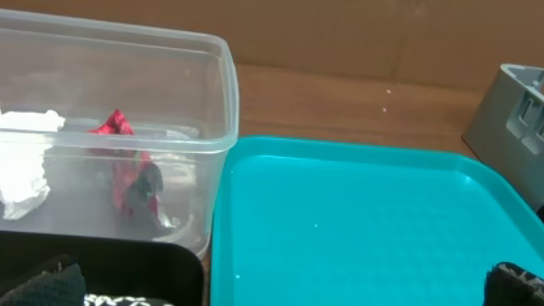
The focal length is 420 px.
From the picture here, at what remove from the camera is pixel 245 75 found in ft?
1.90

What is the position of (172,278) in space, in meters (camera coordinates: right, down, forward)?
(-0.060, 0.076, 0.262)

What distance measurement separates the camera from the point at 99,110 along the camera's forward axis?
1.350ft

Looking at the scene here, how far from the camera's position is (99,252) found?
25.3 cm

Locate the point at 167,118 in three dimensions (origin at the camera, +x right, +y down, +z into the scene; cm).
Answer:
(-10.4, -3.5, 42.3)

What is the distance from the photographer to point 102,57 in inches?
15.01

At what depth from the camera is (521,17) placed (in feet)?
2.03

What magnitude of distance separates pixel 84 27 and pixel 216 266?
236 millimetres

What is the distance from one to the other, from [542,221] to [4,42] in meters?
0.52

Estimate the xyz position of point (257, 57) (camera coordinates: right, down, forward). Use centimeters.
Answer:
(-2.1, -14.0, 61.3)

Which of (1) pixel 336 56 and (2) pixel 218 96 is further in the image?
(1) pixel 336 56

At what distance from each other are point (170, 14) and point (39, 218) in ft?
1.23

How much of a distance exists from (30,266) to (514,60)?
2.319 feet

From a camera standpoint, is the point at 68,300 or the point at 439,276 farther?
the point at 439,276

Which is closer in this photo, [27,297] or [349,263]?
[27,297]

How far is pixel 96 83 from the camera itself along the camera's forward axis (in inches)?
15.56

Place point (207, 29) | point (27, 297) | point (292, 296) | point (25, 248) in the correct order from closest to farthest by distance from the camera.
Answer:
point (27, 297) < point (25, 248) < point (292, 296) < point (207, 29)

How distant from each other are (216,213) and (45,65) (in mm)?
210

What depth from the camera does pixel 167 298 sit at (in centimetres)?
26.9

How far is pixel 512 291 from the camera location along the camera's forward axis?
3.34 inches

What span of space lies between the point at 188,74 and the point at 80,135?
180 mm

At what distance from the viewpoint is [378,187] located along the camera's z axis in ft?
1.35

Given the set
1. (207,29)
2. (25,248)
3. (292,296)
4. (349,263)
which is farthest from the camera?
(207,29)
